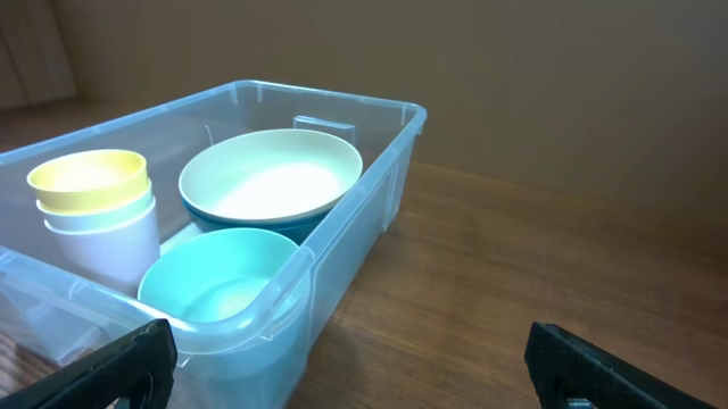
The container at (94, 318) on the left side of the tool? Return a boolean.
true
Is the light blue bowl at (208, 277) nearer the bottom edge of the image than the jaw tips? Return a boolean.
false
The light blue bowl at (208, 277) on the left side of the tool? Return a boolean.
true
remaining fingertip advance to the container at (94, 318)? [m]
0.064 metres
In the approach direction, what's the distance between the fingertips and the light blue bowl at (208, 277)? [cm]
17.6 centimetres
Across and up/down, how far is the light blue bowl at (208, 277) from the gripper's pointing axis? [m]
left: 0.126 metres, down: 0.110 metres
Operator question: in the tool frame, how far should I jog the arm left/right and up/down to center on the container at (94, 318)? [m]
left: 0.128 metres, down: 0.053 metres
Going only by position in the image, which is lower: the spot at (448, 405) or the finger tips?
the spot at (448, 405)
